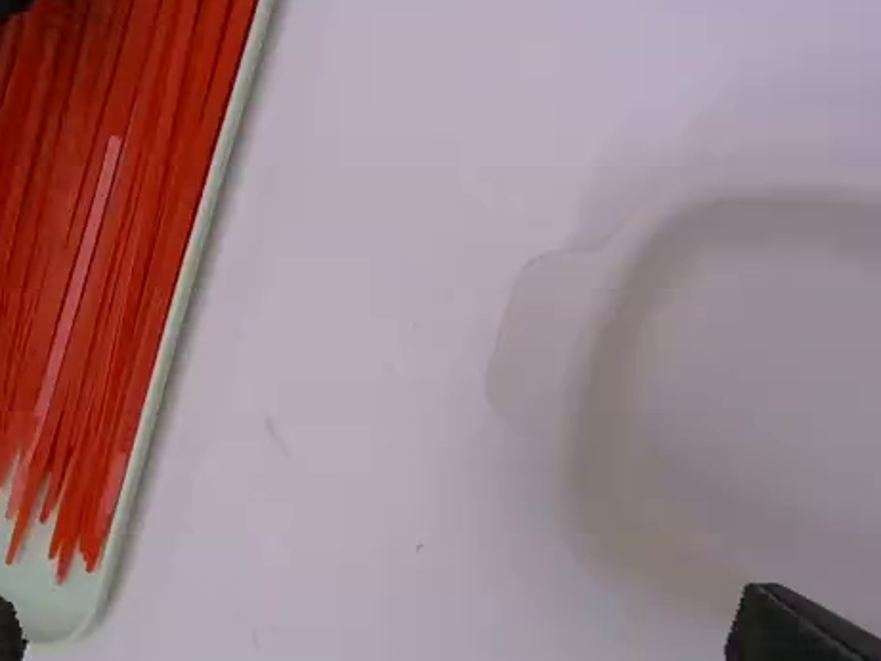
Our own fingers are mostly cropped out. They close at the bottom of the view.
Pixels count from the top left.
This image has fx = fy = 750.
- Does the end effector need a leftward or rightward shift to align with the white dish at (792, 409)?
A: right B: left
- A
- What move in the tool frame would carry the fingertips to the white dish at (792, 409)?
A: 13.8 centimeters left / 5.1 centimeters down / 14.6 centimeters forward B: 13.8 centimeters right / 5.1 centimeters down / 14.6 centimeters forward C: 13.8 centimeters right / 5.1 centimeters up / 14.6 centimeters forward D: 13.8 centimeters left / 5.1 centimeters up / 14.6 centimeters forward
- B
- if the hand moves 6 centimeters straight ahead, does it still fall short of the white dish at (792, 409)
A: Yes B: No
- A
